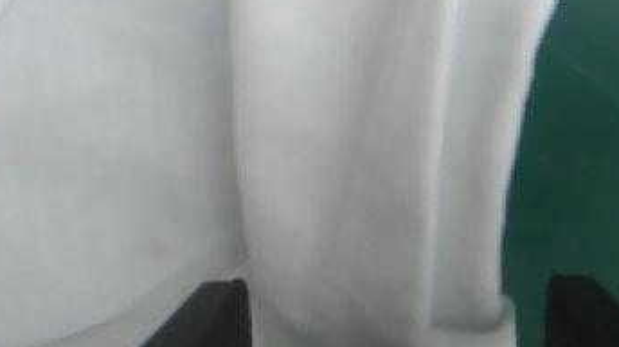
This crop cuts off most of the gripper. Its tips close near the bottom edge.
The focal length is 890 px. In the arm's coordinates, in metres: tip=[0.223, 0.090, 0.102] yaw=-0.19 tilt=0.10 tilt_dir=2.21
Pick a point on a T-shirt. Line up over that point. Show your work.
T-shirt: at (177, 2)
Where the gripper would land: (396, 275)
Gap right in the image ≈ -0.037 m
Gap up in the image ≈ 0.042 m
Image right, in the arm's axes = (cos(yaw), sin(yaw)) = (cos(-0.19), sin(-0.19)) = (0.982, -0.189)
Image up, in the arm's axes = (-sin(yaw), cos(yaw)) = (0.189, 0.982)
Move = gap right × image right + gap up × image up = -0.037 × (0.982, -0.189) + 0.042 × (0.189, 0.982) = (-0.028, 0.048) m
Goal = tip + move = (0.223, 0.090) + (-0.028, 0.048) = (0.195, 0.138) m
Length of the move = √((-0.028)² + 0.048²) = 0.056 m
Already lined up (within 0.02 m)? 0.056 ≥ 0.02, so no
